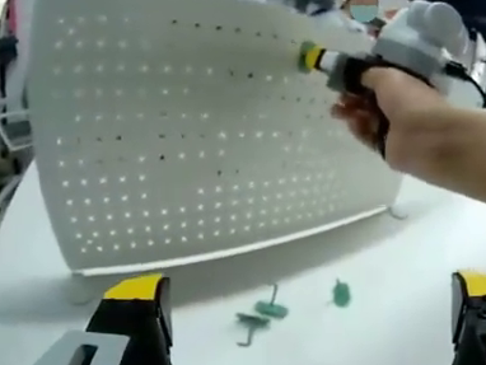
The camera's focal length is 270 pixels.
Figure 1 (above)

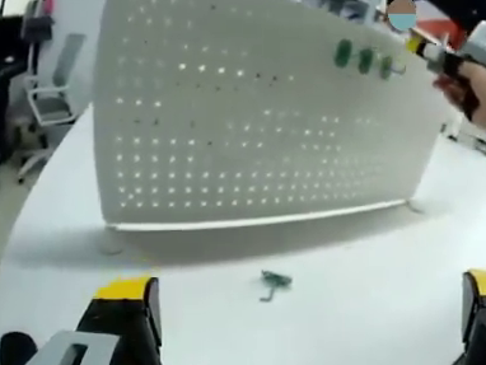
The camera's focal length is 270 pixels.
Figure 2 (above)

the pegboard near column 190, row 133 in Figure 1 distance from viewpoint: 317 millimetres.
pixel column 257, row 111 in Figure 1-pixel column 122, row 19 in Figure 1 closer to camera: Pixel column 122, row 19 in Figure 1.
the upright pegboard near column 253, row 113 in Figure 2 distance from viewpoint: 373 millimetres.
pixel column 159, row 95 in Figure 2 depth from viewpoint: 322 millimetres.
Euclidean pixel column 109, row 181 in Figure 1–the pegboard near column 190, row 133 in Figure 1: 117 millimetres.
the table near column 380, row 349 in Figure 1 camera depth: 277 millimetres.
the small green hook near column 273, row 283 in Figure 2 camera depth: 367 millimetres.
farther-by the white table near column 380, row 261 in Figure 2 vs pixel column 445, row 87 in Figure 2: 125 millimetres.
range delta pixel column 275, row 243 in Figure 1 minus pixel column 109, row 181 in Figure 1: 173 millimetres.
